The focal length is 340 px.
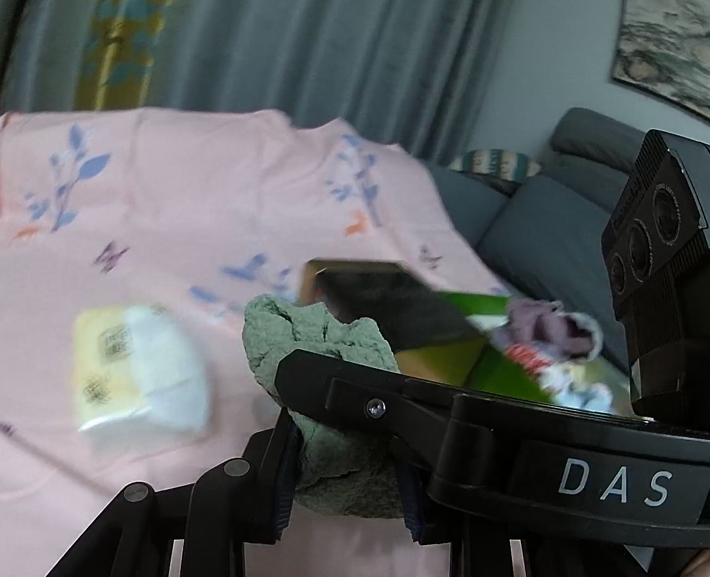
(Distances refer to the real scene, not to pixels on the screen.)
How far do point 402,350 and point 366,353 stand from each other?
11.5 centimetres

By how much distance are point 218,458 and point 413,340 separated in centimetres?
16.7

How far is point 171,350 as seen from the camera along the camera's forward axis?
8.62 inches

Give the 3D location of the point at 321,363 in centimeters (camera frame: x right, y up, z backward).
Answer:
(-1.0, -2.2, -9.8)

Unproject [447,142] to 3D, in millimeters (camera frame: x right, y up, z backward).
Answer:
(416, 663, -1409)

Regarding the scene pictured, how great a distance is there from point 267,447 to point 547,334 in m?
0.34

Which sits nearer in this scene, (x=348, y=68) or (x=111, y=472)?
(x=111, y=472)

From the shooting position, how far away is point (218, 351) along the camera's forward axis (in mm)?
309

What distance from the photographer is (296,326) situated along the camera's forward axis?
0.439ft

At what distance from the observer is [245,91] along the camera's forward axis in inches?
35.70

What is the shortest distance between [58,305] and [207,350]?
195 millimetres

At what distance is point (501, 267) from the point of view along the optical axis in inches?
35.58

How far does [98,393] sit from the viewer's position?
0.538 ft

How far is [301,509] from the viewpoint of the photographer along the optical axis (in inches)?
7.56

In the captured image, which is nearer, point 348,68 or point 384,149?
point 384,149

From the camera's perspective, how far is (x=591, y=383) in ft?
0.98

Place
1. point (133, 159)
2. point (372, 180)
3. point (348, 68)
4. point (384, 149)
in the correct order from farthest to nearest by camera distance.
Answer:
point (348, 68)
point (384, 149)
point (372, 180)
point (133, 159)

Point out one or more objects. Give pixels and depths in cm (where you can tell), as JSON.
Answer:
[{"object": "pink printed tablecloth", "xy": [73, 246], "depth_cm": 37.5}, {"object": "green container", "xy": [502, 363], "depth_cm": 30.0}, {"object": "crumpled green knitted cloth", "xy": [318, 346]}, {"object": "grey sofa", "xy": [546, 235], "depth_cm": 83.5}]
